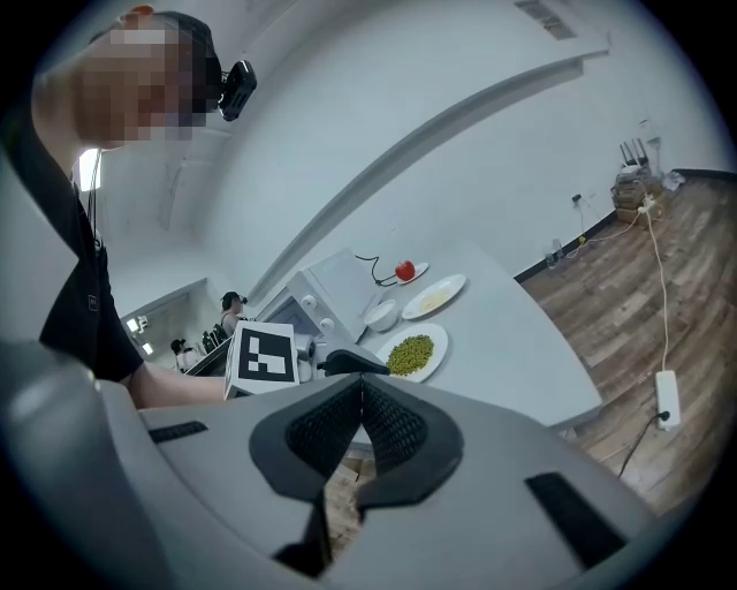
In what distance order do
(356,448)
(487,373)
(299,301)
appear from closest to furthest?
(487,373) → (356,448) → (299,301)

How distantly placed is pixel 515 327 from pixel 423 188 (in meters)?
1.362

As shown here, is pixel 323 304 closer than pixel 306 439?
No

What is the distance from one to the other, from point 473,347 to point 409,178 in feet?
4.619

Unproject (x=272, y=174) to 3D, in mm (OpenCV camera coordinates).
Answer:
(-903, -1130, 1387)

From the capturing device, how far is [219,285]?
2.180 meters

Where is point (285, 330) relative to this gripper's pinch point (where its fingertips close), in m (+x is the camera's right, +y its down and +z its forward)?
(-0.081, -0.010, 0.072)

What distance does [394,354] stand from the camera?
0.313 meters

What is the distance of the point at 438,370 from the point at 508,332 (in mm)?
109

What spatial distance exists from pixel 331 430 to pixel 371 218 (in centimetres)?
153.1

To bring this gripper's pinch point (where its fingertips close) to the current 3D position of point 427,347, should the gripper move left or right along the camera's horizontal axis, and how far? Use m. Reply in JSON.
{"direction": "right", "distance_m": 0.110}

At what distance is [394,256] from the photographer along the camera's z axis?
4.943 feet

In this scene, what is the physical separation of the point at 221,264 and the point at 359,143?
2.441m

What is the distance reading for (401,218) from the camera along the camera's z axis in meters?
1.362

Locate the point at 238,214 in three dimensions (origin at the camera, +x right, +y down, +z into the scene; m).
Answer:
(-1.490, -0.897, 1.692)

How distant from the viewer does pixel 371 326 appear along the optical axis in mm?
439

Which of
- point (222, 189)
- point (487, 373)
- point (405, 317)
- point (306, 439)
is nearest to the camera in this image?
point (306, 439)

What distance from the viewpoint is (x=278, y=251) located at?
173.5cm

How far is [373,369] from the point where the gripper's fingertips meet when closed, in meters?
0.135

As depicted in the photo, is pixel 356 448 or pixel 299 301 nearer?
pixel 356 448

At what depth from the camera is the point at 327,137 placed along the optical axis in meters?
1.131

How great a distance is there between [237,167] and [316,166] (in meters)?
1.089

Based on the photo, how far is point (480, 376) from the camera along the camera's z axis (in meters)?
0.169

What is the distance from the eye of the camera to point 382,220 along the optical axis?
1413 mm

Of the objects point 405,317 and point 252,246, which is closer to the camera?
point 405,317

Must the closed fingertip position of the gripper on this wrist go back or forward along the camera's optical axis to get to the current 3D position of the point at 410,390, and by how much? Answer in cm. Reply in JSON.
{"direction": "back", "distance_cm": 2.4}

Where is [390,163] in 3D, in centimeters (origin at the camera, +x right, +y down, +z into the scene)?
(20.2, -101.8, 119.8)
